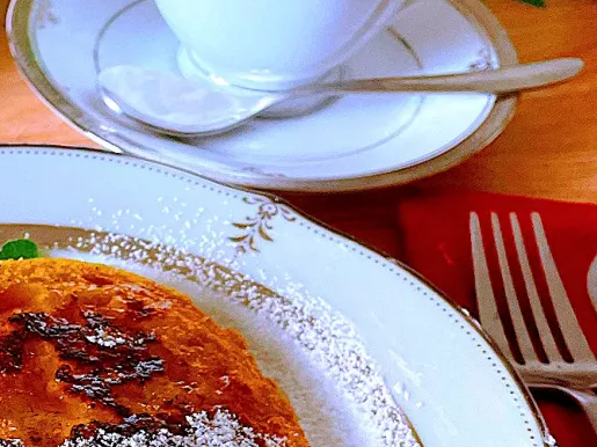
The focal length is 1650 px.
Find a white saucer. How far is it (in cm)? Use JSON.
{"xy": [264, 149], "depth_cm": 42.9}
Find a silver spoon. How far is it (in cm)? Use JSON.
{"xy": [244, 105], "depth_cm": 43.1}
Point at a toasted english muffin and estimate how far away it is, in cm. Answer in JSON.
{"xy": [81, 439], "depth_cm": 33.2}
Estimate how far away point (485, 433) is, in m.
0.356
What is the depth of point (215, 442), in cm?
33.9
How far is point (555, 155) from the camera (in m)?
0.454
